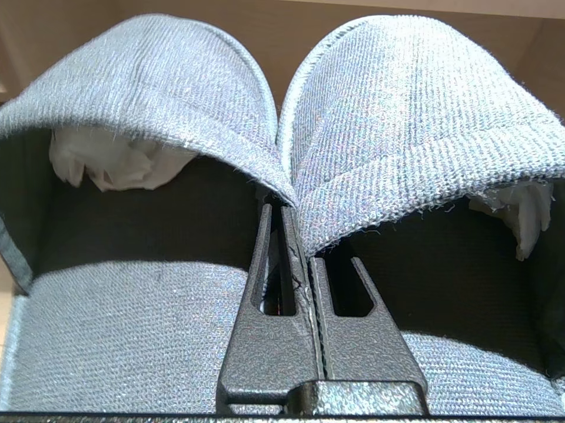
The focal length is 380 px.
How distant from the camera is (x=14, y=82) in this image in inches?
23.67

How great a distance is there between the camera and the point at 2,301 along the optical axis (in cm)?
78.9

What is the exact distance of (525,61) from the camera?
1.10 metres

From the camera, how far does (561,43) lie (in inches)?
38.37
